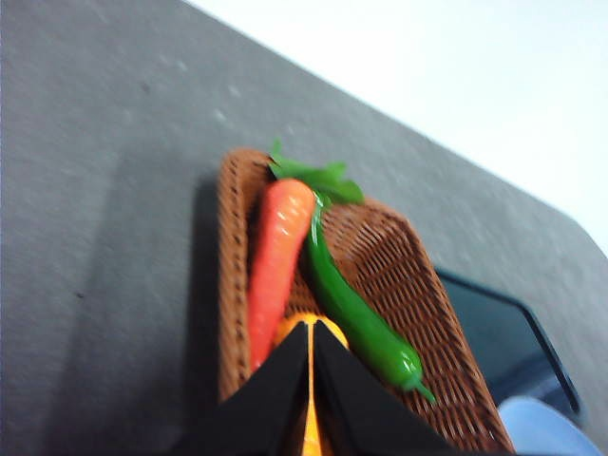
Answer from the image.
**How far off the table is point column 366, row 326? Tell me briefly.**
It's 3.9 centimetres up.

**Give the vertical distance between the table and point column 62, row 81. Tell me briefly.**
It's 0.0 centimetres up.

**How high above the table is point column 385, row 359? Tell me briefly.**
Its height is 3.9 centimetres.

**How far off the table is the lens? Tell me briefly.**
The camera is at 23.4 centimetres.

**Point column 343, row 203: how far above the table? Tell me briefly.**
It's 6.0 centimetres up.

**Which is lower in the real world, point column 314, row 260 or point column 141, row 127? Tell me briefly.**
Point column 141, row 127 is lower.

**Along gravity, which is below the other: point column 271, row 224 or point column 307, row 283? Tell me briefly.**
Point column 307, row 283 is lower.

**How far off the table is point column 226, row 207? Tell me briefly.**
It's 6.3 centimetres up.

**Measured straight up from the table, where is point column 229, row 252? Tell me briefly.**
It's 6.3 centimetres up.

